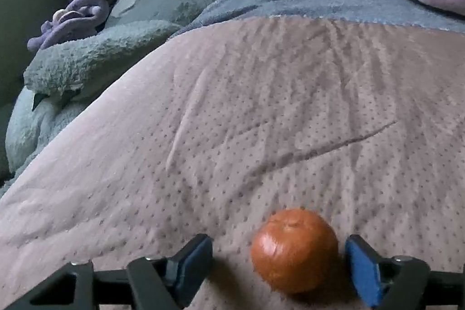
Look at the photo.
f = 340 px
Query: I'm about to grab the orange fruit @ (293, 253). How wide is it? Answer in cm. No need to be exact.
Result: Somewhere near 4 cm.
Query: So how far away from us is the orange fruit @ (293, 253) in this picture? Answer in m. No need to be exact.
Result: Maybe 0.14 m.
